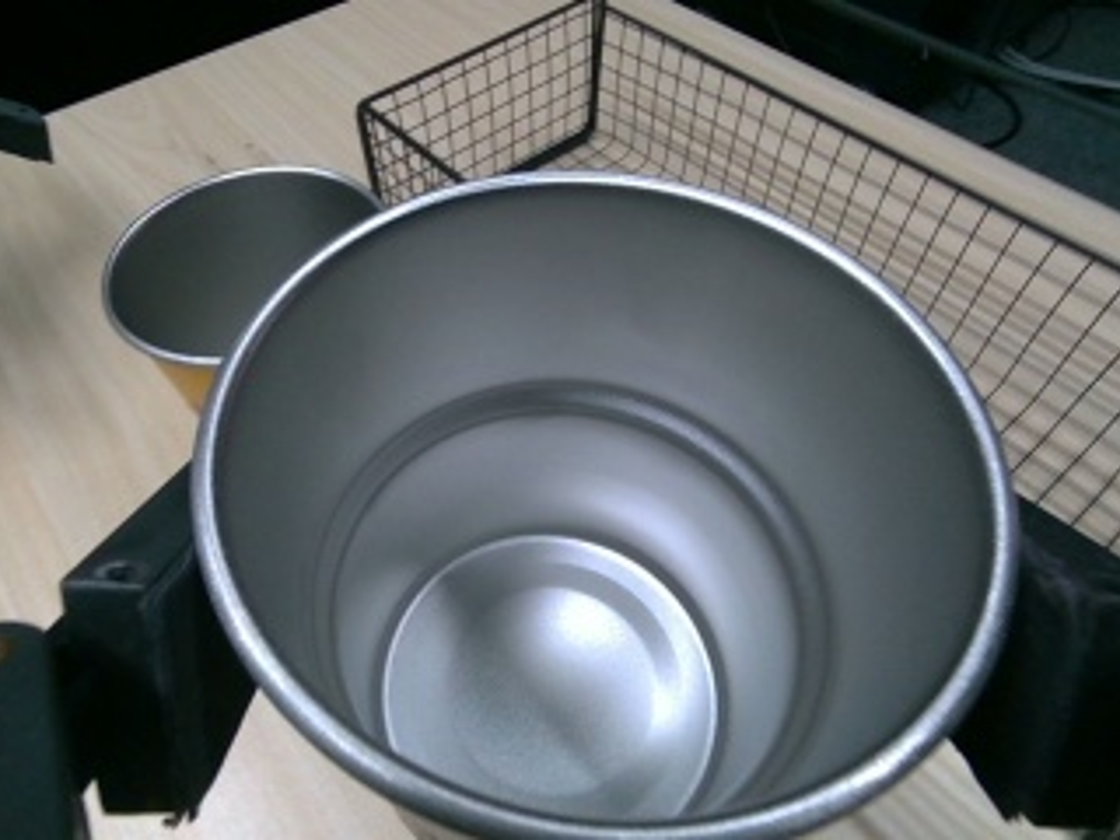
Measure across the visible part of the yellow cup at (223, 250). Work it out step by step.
True size ≈ 7.7 cm
Edge pixels: (137, 347), (298, 168)
Apparent size = sqrt((298 - 137)^2 + (347 - 168)^2) = 241 px
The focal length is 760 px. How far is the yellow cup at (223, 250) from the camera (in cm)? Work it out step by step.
Distance = focal length * true size / apparent size = 760 * 7.7 / 241 = 24.3 cm
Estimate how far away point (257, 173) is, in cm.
24.5
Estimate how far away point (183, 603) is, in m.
0.07
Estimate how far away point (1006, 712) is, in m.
0.07
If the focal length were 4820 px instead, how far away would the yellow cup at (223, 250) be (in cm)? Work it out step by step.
Distance = focal length * true size / apparent size = 4820 * 7.7 / 241 = 154.0 cm
